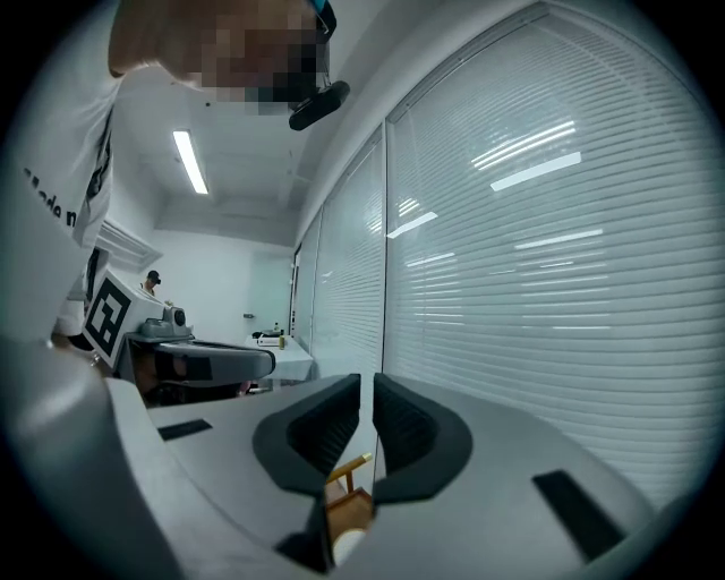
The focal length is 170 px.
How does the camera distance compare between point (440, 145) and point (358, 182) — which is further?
point (358, 182)

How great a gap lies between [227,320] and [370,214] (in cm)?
316.4

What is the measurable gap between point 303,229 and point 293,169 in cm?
95.3

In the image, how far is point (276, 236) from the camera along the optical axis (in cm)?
313.8

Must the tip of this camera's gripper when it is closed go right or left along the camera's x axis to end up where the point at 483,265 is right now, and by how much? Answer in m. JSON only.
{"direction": "right", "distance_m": 0.286}

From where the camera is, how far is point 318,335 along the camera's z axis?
4.312ft

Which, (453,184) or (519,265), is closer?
(519,265)

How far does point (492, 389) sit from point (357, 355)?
1.943ft

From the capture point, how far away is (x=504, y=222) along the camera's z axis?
308 millimetres

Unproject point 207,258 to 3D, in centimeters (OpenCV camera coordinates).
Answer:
(-283.2, -58.1, 245.9)

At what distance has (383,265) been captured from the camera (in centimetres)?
66.1

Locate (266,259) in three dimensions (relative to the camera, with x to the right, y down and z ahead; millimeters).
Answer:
(-1857, -591, 3005)

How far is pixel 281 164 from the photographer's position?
2144 millimetres

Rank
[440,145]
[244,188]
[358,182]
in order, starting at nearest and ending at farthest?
1. [440,145]
2. [358,182]
3. [244,188]

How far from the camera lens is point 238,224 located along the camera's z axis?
9.116 ft

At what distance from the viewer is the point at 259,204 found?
299.8 centimetres

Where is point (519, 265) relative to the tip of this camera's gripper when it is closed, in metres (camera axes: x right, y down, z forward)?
(0.328, -0.105, 0.175)

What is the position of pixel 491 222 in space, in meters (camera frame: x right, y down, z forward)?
(0.300, -0.161, 0.335)

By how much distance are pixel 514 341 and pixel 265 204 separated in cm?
409.9

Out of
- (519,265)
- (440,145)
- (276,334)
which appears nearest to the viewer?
(519,265)

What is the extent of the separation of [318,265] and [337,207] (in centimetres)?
53.1

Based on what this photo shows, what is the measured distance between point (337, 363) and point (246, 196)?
3.648 metres

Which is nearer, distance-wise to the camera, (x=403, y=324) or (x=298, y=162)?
(x=403, y=324)

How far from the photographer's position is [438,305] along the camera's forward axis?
1.485 ft

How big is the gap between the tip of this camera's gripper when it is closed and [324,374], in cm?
121.2

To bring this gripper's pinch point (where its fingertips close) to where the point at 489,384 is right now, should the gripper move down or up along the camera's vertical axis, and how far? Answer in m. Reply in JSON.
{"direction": "down", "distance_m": 0.157}

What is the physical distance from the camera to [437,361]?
433 mm
